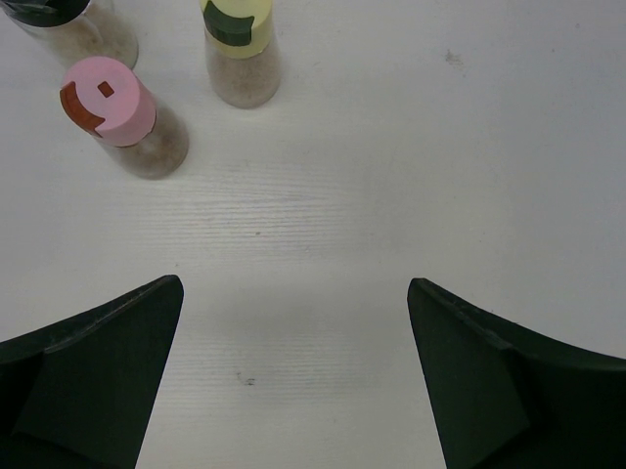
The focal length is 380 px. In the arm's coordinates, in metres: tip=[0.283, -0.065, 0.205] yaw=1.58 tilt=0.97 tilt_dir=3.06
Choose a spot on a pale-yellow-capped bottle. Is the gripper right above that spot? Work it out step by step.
Pale-yellow-capped bottle: at (237, 20)
Going straight down, the gripper lands at: (274, 277)
Error right in the picture ≈ -0.031 m
Error up in the picture ≈ 0.161 m
Picture right, in the arm's axes = (cos(yaw), sin(yaw)) = (cos(1.58), sin(1.58)) = (-0.009, 1.000)
Picture up, in the arm's axes = (-sin(yaw), cos(yaw)) = (-1.000, -0.009)
Move = error right · picture right + error up · picture up = -0.031 · (-0.009, 1.000) + 0.161 · (-1.000, -0.009) = (-0.161, -0.032) m
Target = tip + move = (0.283, -0.065) + (-0.161, -0.032) = (0.122, -0.097) m
Distance to move = √((-0.161)² + (-0.032)²) = 0.164 m
Lined up (within 0.02 m)? 0.164 ≥ 0.02, so no
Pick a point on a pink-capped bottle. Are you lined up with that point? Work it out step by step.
Pink-capped bottle: at (111, 96)
Going straight down, the gripper lands at: (274, 277)
Error right in the picture ≈ -0.104 m
Error up in the picture ≈ 0.108 m
Picture right, in the arm's axes = (cos(yaw), sin(yaw)) = (cos(1.58), sin(1.58)) = (-0.009, 1.000)
Picture up, in the arm's axes = (-sin(yaw), cos(yaw)) = (-1.000, -0.009)
Move = error right · picture right + error up · picture up = -0.104 · (-0.009, 1.000) + 0.108 · (-1.000, -0.009) = (-0.107, -0.105) m
Target = tip + move = (0.283, -0.065) + (-0.107, -0.105) = (0.176, -0.170) m
Distance to move = √((-0.107)² + (-0.105)²) = 0.150 m
Lined up (within 0.02 m)? 0.150 ≥ 0.02, so no
